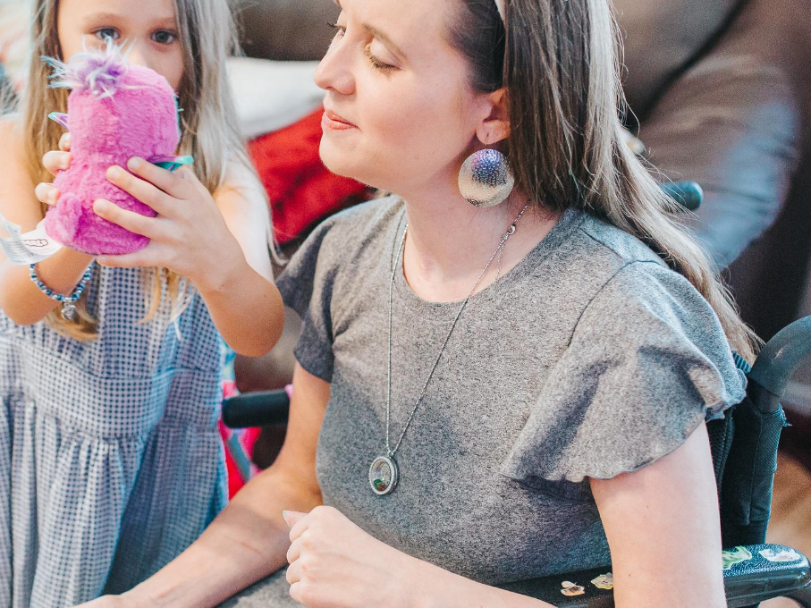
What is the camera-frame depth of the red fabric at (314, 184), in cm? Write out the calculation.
Edge pixels: (275, 130), (322, 218)
True size across the view ≈ 21.4 cm
Apparent size = √((322 - 275)² + (218 - 130)²) = 100 px
Focal length ≈ 920 px
Depth = focal length · true size / apparent size = 920 · 21.4 / 100 = 196.9 cm
